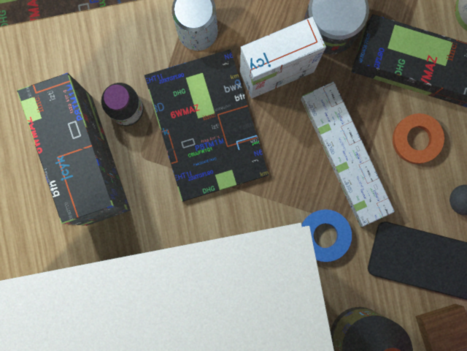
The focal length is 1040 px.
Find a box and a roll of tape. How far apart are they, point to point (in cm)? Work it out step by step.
Box: at (346, 154), depth ≈ 132.4 cm
Roll of tape: at (340, 230), depth ≈ 133.5 cm
Gap across the image ≈ 9.8 cm
Depth gap = 133.5 - 132.4 = 1.1 cm
Distance = √(gap across the image² + depth gap²) = √(9.8² + 1.1²) = 9.9 cm
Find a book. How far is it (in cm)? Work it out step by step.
Pixel: (206, 125)
Edge pixels: (187, 62), (225, 187)
Span in the image = √((225 - 187)² + (187 - 62)²) = 131 px
Real span ≈ 17.0 cm
Depth = focal length · real span / span in the image = 1040 · 17.0 / 131 = 135.0 cm
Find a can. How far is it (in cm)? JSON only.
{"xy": [338, 22], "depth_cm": 126.0}
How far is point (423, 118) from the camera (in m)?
1.344
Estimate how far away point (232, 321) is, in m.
0.776
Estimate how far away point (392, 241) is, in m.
1.346
